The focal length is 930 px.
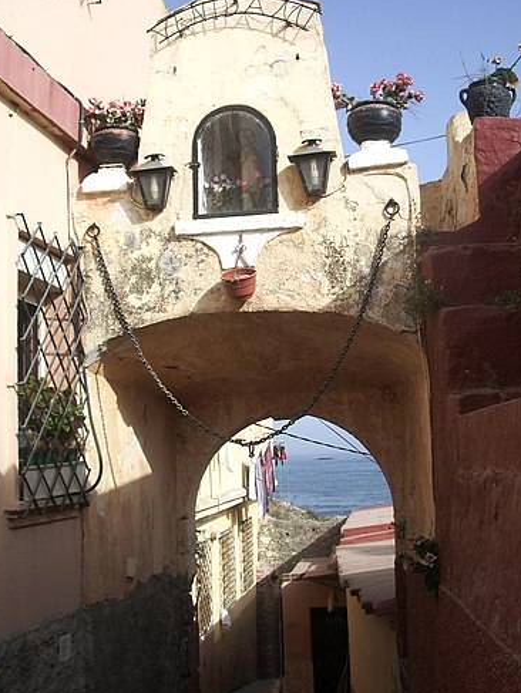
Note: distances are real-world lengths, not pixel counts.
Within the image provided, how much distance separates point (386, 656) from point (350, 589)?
1.30 m

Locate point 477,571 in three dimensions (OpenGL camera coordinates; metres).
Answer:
(1.13, -1.17, -4.83)

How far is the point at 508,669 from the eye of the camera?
3.89 metres

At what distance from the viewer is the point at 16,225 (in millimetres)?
6167

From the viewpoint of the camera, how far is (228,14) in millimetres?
7531

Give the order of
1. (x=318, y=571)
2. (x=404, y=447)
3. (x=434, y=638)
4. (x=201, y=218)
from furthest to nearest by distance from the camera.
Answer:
(x=318, y=571) → (x=404, y=447) → (x=201, y=218) → (x=434, y=638)

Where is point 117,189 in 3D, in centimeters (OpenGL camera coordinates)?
(-112, 123, -729)

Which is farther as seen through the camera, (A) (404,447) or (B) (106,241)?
(A) (404,447)

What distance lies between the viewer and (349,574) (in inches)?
435

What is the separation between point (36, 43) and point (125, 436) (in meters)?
3.19

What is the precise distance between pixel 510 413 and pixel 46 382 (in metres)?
3.47

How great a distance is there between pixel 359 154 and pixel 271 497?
15007 millimetres

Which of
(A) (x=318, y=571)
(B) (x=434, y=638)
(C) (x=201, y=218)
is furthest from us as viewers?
(A) (x=318, y=571)

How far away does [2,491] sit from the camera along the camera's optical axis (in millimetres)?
5759

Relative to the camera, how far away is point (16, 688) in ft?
18.8

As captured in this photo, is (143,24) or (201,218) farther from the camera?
(143,24)

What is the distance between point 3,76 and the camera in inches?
237

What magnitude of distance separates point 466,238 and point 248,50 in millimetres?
2371

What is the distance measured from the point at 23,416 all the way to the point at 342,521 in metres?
13.9

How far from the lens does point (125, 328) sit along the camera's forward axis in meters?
7.16

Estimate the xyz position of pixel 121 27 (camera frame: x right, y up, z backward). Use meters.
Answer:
(-1.37, 3.15, -9.17)

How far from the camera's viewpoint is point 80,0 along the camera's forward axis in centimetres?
806

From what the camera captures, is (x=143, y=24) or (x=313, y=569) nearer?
(x=143, y=24)
